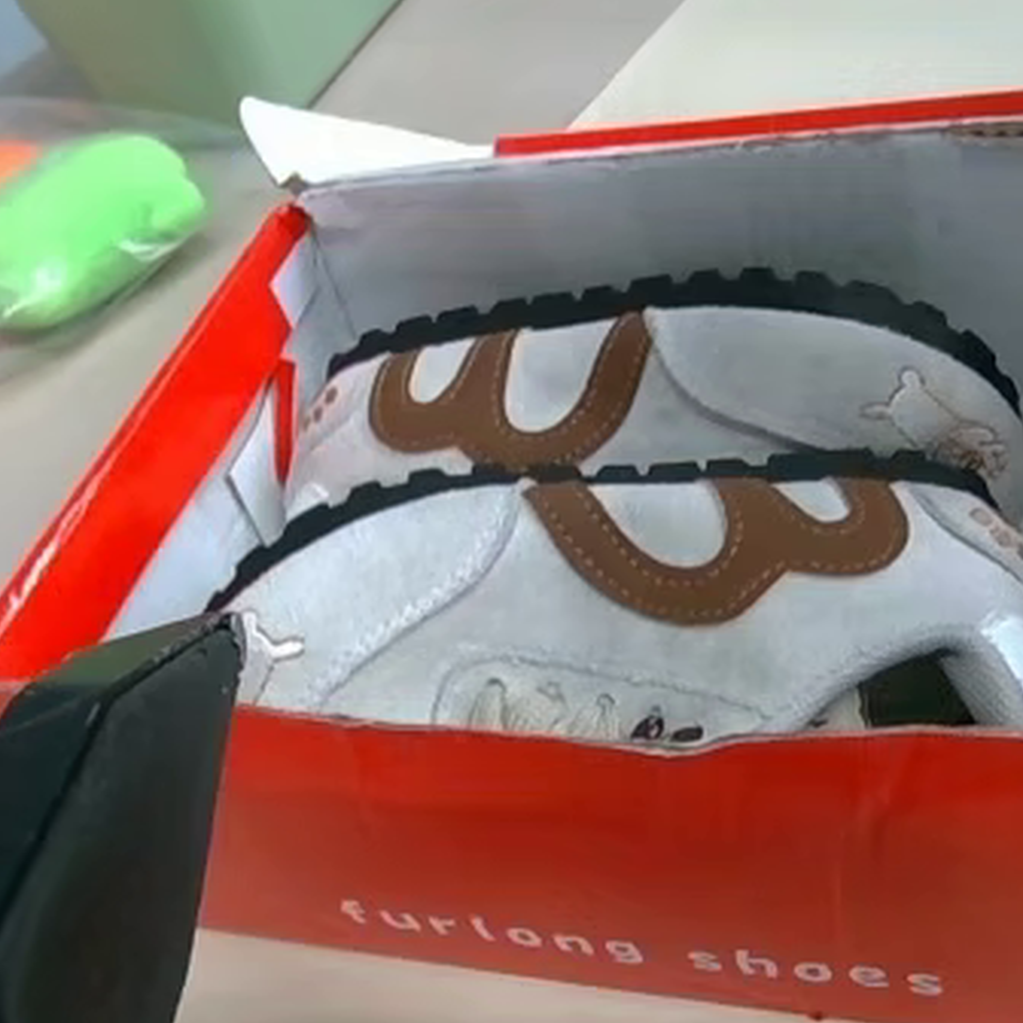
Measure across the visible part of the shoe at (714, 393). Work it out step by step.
True span ≈ 13.6 cm
Edge pixels: (322, 390), (1016, 396)
Span in pixels = √((1016 − 322)² + (396 − 390)²) = 694 px
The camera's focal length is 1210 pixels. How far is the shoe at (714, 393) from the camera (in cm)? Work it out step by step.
Distance from the camera = focal length × true span / span in pixels = 1210 × 13.6 / 694 = 23.7 cm
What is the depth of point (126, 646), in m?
0.088
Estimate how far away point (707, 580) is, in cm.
18.2
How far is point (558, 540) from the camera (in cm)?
19.0
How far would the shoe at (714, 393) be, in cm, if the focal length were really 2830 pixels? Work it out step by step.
Distance from the camera = focal length × true span / span in pixels = 2830 × 13.6 / 694 = 55.5 cm
